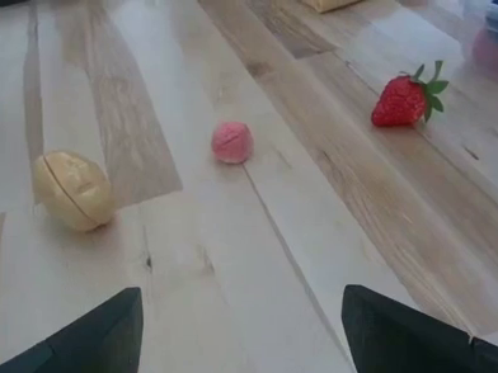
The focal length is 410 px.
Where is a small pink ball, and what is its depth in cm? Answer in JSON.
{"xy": [233, 141], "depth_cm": 27.1}
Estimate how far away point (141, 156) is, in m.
0.297
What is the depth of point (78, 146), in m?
0.313
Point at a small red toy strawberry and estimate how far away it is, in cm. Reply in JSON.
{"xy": [408, 102], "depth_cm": 27.0}
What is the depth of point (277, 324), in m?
0.205
